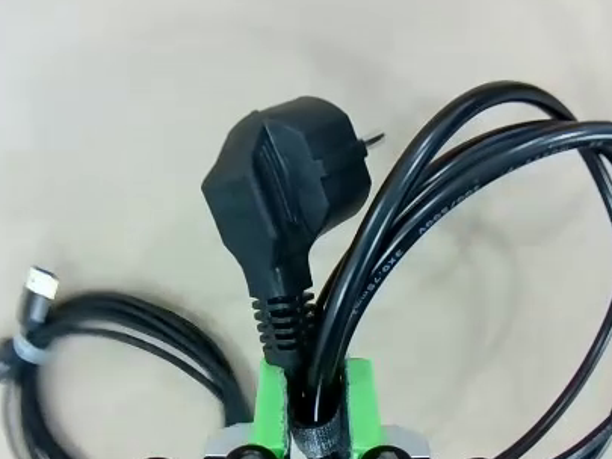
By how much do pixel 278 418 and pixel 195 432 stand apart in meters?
0.203

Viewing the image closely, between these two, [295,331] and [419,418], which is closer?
[295,331]

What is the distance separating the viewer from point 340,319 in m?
0.129

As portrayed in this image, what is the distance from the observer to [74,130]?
0.250 metres

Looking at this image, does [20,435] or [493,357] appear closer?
[493,357]

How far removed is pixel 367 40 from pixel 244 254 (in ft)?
0.490

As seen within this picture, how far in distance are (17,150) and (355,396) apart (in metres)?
0.220

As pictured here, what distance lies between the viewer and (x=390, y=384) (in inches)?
11.21

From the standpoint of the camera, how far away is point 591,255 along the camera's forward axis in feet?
0.865

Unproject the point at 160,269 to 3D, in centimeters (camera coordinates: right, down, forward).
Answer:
(-7.3, 2.0, 26.9)

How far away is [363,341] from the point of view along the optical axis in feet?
0.913

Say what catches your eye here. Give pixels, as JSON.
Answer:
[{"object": "coiled black cable", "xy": [410, 207]}]

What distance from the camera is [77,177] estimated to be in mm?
256

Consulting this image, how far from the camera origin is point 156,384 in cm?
28.7

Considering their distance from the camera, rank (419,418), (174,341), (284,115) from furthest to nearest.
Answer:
(419,418)
(174,341)
(284,115)

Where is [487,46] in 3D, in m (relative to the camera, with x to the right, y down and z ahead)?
(0.084, -0.086, 0.236)

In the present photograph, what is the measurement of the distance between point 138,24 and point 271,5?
0.063m

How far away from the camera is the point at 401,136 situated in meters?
0.249
